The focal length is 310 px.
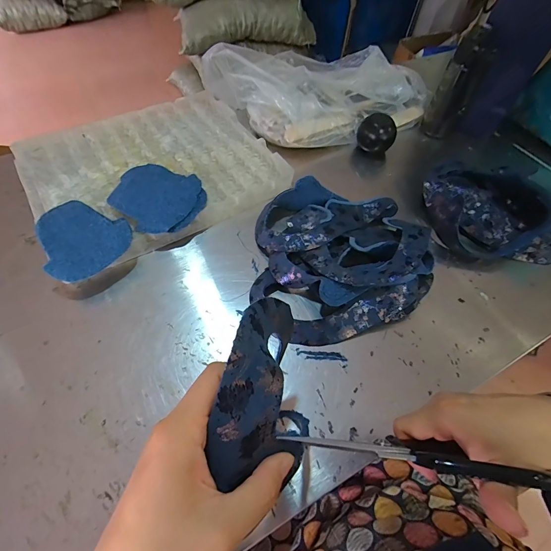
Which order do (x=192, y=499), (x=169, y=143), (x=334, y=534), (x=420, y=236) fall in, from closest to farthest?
(x=192, y=499), (x=334, y=534), (x=420, y=236), (x=169, y=143)

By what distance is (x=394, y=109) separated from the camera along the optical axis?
2.546 ft

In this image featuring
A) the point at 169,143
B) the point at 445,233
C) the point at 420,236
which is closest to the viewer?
the point at 420,236

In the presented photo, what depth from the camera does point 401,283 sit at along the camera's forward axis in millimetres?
448

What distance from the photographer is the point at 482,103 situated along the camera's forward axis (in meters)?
0.77

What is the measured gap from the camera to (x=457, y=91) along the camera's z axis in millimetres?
692

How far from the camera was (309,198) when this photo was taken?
572 mm

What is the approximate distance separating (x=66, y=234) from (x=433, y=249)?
0.63 metres

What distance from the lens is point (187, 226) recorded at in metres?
0.53

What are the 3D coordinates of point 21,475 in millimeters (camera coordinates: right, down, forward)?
(-287, 226, 351)

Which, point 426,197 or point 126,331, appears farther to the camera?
point 426,197

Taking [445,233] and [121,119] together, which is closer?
[445,233]

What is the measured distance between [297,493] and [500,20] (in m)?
0.98

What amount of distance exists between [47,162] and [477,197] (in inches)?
32.73

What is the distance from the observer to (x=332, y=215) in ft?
1.80

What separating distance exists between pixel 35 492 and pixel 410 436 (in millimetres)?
400

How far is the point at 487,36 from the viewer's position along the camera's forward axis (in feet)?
2.04

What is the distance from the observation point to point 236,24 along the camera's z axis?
2.15 metres

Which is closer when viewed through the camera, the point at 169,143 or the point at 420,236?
the point at 420,236

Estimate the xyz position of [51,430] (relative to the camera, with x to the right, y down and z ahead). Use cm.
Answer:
(-27.1, 18.7, 37.5)

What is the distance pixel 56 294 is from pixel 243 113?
59.7cm

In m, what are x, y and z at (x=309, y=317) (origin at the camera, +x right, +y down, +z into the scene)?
(0.052, 0.064, 0.475)

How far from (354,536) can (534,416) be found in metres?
0.30
